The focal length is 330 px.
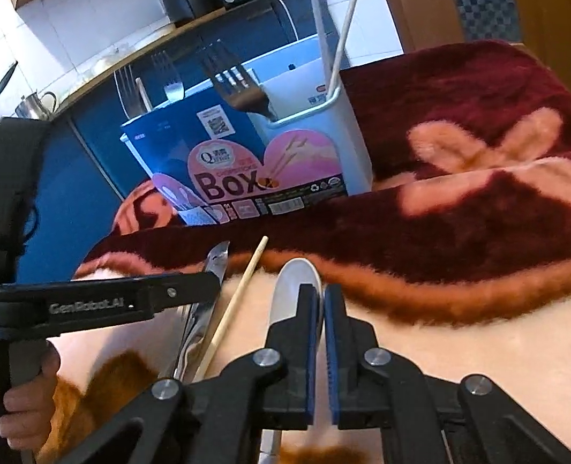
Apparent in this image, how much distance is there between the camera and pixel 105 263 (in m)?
0.34

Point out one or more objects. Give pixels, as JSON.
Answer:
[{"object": "white spoon", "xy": [295, 283]}]

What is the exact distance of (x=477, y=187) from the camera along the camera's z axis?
0.18 m

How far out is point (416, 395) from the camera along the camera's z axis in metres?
0.06

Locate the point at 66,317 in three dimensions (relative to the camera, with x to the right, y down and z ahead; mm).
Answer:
(-90, 36, 109)

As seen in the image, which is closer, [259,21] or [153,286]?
[153,286]

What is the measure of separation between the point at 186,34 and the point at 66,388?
3.013 ft

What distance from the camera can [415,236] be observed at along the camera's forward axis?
180mm

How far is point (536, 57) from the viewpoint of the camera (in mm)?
898

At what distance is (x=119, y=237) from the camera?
0.38 metres

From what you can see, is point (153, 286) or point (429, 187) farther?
point (429, 187)

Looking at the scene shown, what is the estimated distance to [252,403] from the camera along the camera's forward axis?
6.4 cm

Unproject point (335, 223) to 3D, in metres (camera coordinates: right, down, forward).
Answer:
(0.033, -0.006, 0.220)

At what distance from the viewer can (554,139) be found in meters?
0.19

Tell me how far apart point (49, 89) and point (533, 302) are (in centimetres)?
139.0

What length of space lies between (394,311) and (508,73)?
29.5cm

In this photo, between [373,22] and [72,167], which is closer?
[72,167]

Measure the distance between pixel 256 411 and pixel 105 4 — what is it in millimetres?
1526
